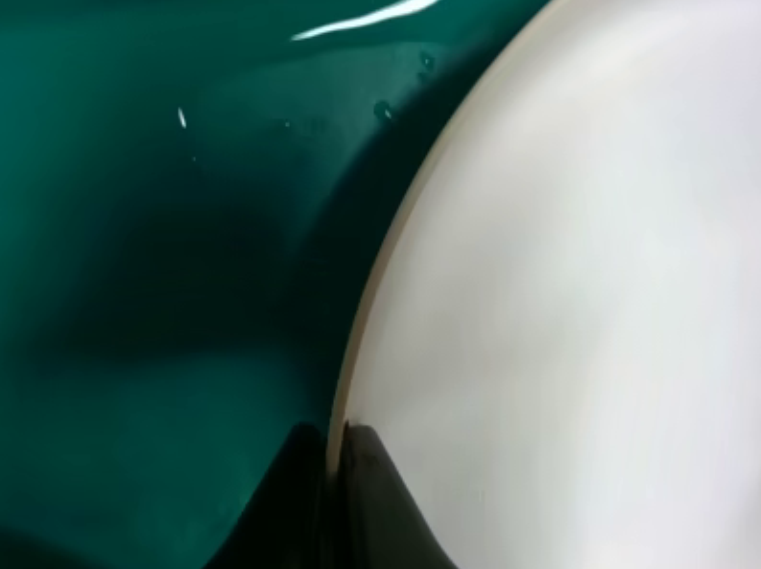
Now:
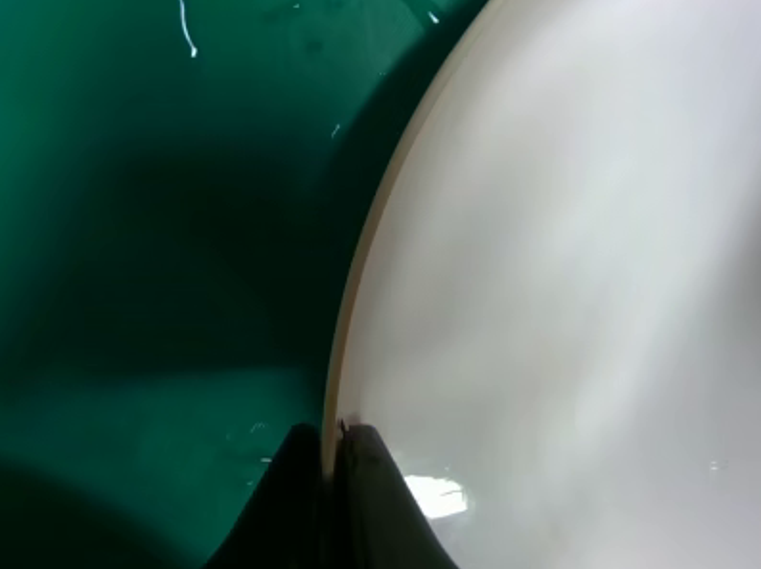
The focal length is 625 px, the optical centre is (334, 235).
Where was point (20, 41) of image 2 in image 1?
[42, 156]
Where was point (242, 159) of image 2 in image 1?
[237, 258]
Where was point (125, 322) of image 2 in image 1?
[130, 404]
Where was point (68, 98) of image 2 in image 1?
[83, 206]
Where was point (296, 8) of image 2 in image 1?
[285, 127]
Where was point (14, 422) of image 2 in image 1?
[25, 497]
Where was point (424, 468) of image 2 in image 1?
hidden
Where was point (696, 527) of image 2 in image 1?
out of view
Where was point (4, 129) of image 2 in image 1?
[26, 233]
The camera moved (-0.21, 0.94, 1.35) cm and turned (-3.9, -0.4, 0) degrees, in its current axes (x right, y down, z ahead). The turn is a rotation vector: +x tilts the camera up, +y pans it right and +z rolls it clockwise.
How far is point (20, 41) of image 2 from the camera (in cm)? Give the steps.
Match in image 1: (42, 156)
Lens distortion: small
With the camera's turn undone = (42, 156) rotated by (3.9, 0.4, 0) degrees = (44, 113)
Disparity in y = 113 - 41 = 72 px
Pixels from centre = 113 - 235 = -122 px
Depth = (focal length * move down - pixels from centre * move ahead) / disparity = (625 * 0.94 - (-122) * 1.35) / 72 = (587.5 - (-164.7)) / 72 = 752.2 / 72 = 10.4 cm
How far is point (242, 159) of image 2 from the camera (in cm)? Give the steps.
Match in image 1: (237, 258)
Lens distortion: small
With the camera's turn undone = (237, 258) rotated by (3.9, 0.4, 0) degrees = (241, 215)
Disparity in y = 215 - 159 = 56 px
Pixels from centre = 215 - 235 = -20 px
Depth = (focal length * move down - pixels from centre * move ahead) / disparity = (625 * 0.94 - (-20) * 1.35) / 56 = (587.5 - (-27)) / 56 = 614.5 / 56 = 11.0 cm
